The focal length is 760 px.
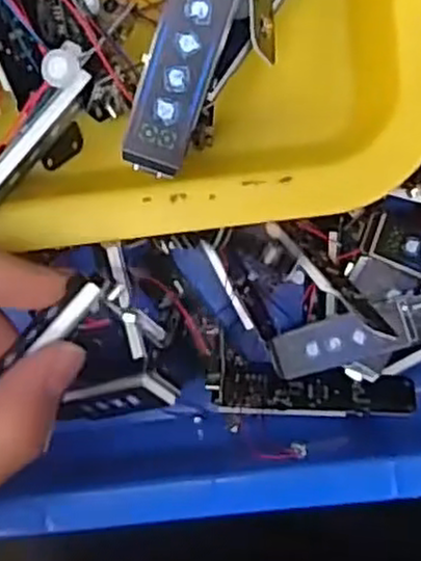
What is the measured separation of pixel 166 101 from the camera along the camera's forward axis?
8.05 inches

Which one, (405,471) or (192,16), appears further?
(405,471)

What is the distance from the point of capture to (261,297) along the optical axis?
31.4cm

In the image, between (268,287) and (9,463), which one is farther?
(268,287)

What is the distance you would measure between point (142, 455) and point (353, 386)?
89mm

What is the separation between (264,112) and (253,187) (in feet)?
0.133

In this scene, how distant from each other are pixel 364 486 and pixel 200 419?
0.075m

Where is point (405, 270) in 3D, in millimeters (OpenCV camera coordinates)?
(73, -4, 279)

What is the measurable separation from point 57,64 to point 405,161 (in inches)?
3.75

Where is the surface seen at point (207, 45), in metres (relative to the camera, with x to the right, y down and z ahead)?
(-0.001, -0.062, 0.200)

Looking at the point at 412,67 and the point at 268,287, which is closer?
the point at 412,67

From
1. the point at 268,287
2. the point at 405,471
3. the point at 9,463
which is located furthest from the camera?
the point at 268,287

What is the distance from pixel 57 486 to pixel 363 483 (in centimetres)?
11.4

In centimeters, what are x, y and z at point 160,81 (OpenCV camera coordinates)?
(-1.3, -5.3, 20.3)

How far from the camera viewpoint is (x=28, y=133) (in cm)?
21.1

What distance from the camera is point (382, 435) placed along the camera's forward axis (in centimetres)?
28.6

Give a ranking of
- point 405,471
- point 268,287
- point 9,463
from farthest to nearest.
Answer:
1. point 268,287
2. point 405,471
3. point 9,463

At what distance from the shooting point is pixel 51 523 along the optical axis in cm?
27.6

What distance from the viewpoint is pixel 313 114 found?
0.782ft

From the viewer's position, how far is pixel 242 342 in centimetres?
31.8

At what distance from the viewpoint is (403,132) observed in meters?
0.206

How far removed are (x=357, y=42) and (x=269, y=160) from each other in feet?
0.147

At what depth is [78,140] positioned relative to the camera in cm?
24.6
